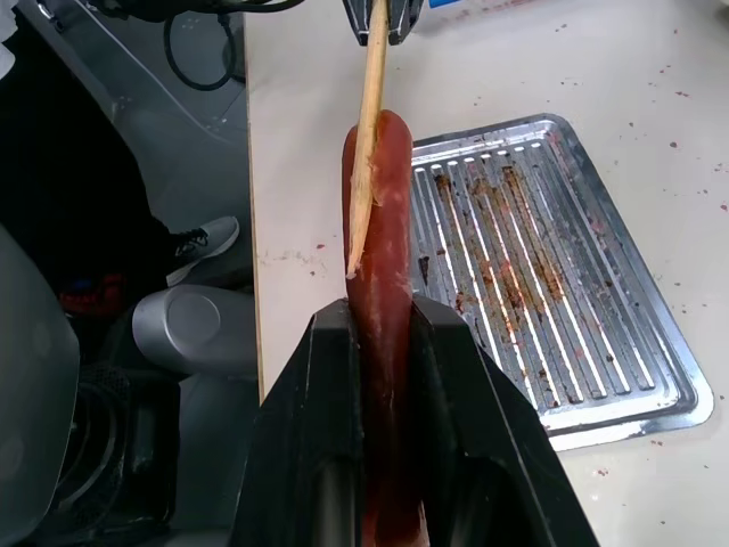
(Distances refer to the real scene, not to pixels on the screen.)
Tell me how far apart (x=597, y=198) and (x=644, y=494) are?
170 mm

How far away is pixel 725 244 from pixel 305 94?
32.6 centimetres

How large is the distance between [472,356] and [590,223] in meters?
0.250

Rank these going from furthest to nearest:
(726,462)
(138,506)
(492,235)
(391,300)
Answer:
(138,506) > (492,235) > (726,462) > (391,300)

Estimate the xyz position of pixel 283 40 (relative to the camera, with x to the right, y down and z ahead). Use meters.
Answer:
(-0.072, -0.229, 0.441)

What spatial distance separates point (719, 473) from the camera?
0.212 meters

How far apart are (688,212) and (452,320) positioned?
278 mm

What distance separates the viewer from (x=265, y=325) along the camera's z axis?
29.8 centimetres

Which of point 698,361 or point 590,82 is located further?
point 590,82

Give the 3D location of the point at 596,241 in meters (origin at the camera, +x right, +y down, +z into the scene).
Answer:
(0.147, -0.019, 0.274)

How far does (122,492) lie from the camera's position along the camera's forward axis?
34.6cm

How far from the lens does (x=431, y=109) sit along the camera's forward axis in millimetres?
359

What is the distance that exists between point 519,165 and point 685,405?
0.571 ft

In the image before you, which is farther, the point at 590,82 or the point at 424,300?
the point at 590,82

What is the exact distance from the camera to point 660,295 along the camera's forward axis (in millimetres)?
250

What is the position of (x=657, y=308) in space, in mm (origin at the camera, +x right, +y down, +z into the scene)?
(167, 20, 248)

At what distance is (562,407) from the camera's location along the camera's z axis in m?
0.235

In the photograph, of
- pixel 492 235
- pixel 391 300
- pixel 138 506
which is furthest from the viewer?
pixel 138 506

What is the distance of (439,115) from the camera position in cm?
35.5

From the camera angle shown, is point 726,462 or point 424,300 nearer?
point 424,300

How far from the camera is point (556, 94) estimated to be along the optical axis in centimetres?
34.4

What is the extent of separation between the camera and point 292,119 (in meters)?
0.385

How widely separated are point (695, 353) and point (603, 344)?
0.152 feet
